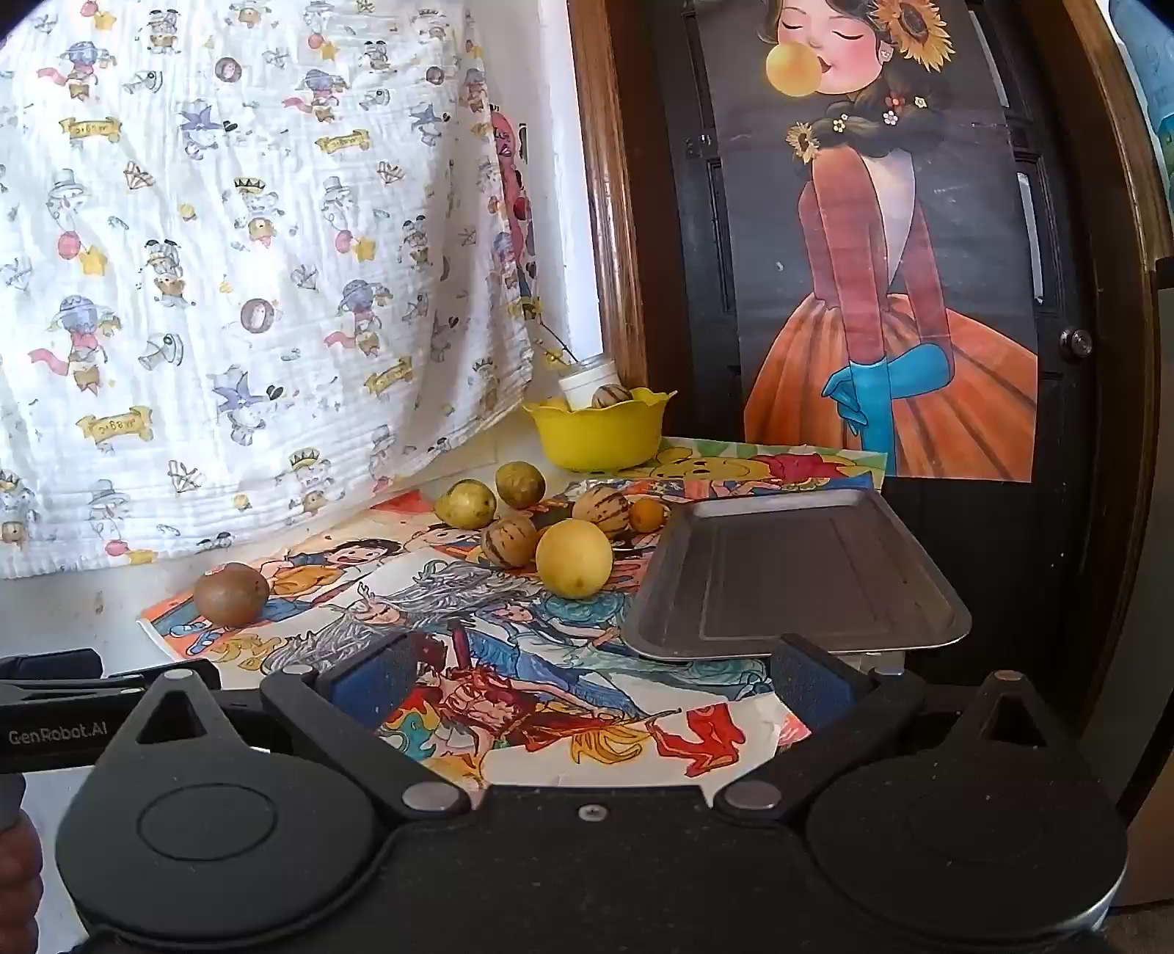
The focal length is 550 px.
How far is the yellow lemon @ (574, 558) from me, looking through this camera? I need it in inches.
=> 14.6 inches
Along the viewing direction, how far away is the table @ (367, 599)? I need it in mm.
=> 396 millimetres
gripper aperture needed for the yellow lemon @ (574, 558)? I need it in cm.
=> 5.4 centimetres
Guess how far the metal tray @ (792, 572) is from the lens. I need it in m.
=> 0.381 metres
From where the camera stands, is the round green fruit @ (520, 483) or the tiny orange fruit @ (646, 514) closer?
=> The tiny orange fruit
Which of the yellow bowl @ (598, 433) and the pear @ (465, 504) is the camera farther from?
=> The yellow bowl
